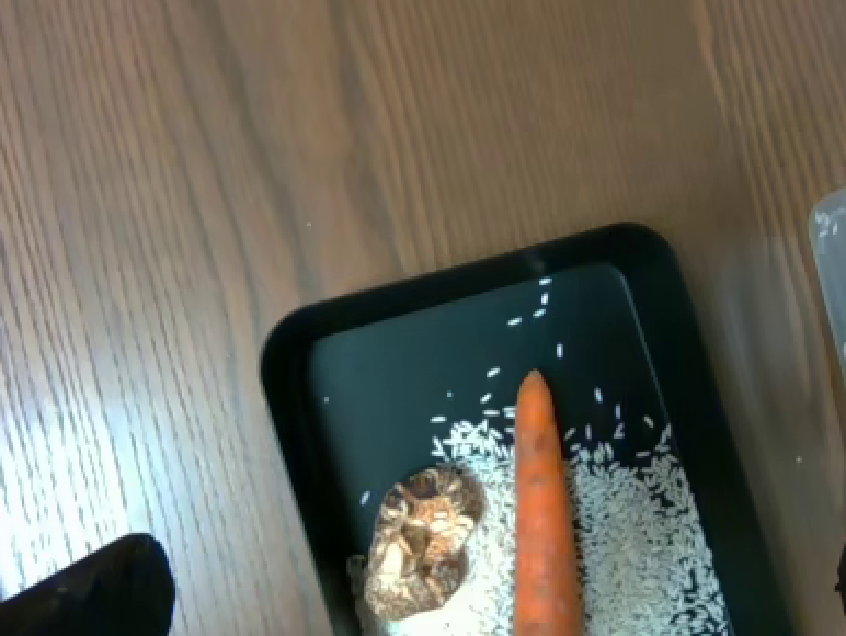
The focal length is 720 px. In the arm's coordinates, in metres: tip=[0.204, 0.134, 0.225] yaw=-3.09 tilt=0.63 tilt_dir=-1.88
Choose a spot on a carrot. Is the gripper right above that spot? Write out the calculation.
Carrot: at (544, 564)
Going straight down, the gripper lands at: (373, 456)
Error right in the picture ~ 0.073 m
Error up in the picture ~ -0.045 m
Picture right, in the arm's axes = (cos(yaw), sin(yaw)) = (cos(-3.09), sin(-3.09)) = (-0.999, -0.052)
Picture up, in the arm's axes = (-sin(yaw), cos(yaw)) = (0.052, -0.999)
Move = error right * picture right + error up * picture up = 0.073 * (-0.999, -0.052) + (-0.045) * (0.052, -0.999) = (-0.075, 0.041) m
Target = tip + move = (0.204, 0.134) + (-0.075, 0.041) = (0.129, 0.175) m
Distance to move = sqrt((-0.075)**2 + 0.041**2) = 0.085 m
Lined up (within 0.02 m)? 0.085 >= 0.02, so no
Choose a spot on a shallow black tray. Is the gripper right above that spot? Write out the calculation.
Shallow black tray: at (380, 358)
Going straight down, the gripper lands at: (373, 456)
Error right in the picture ~ 0.001 m
Error up in the picture ~ 0.044 m
Picture right, in the arm's axes = (cos(yaw), sin(yaw)) = (cos(-3.09), sin(-3.09)) = (-0.999, -0.052)
Picture up, in the arm's axes = (-sin(yaw), cos(yaw)) = (0.052, -0.999)
Move = error right * picture right + error up * picture up = 0.001 * (-0.999, -0.052) + 0.044 * (0.052, -0.999) = (0.001, -0.044) m
Target = tip + move = (0.204, 0.134) + (0.001, -0.044) = (0.205, 0.090) m
Distance to move = sqrt(0.001**2 + (-0.044)**2) = 0.044 m
Lined up (within 0.02 m)? 0.044 >= 0.02, so no
